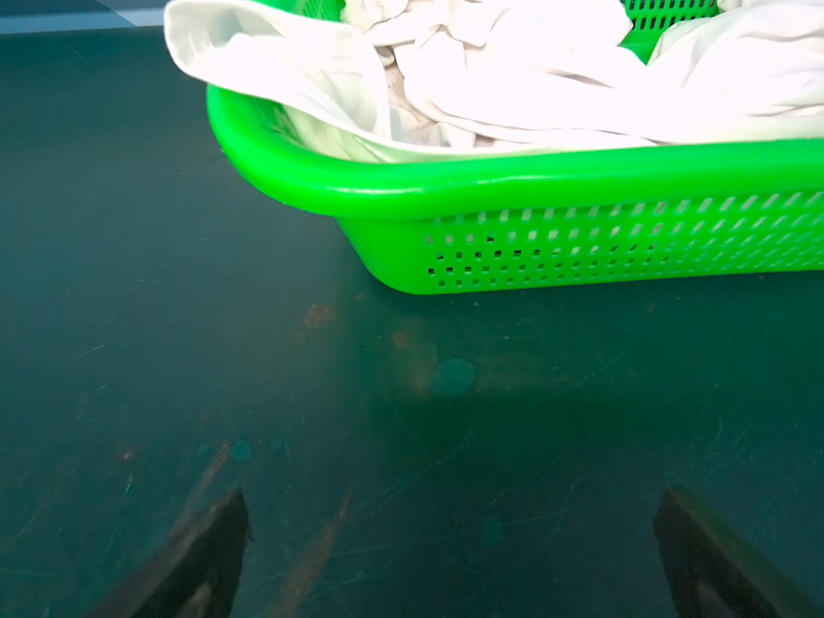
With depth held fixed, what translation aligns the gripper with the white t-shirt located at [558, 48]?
7.3 centimeters right and 8.7 centimeters up in the gripper's frame.

